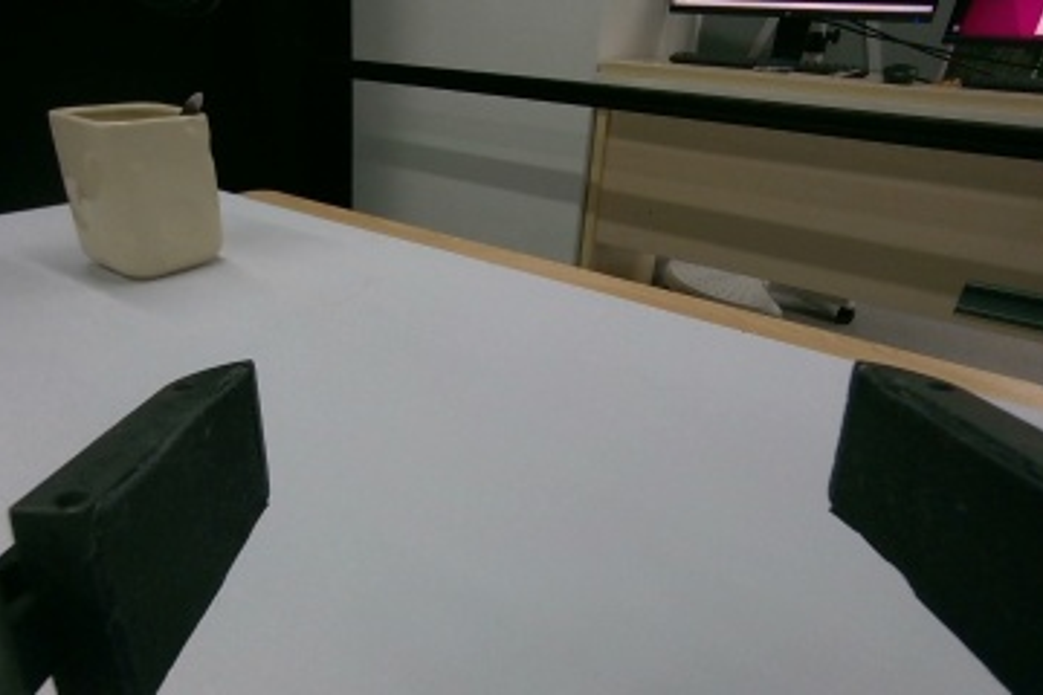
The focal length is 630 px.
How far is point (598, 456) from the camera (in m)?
0.285
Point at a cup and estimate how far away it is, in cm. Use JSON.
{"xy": [137, 183], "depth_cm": 41.1}
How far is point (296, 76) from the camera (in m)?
1.487
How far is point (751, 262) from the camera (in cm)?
140.3
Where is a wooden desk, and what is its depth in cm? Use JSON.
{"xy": [864, 160], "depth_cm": 119.9}
